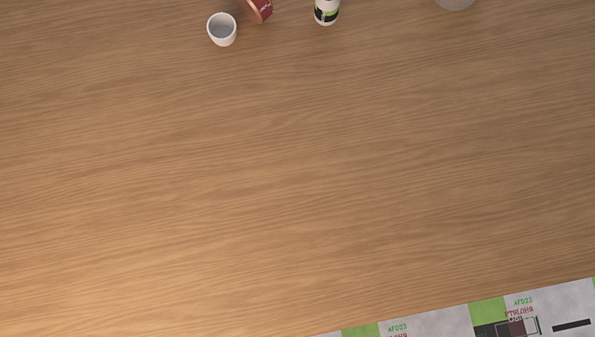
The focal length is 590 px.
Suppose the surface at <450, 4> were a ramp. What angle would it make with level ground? 86 deg.
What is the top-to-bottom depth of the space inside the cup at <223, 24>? 3.7 cm.
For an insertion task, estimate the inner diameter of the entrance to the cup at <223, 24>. 4.5 cm.
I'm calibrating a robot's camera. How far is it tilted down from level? 79 deg.
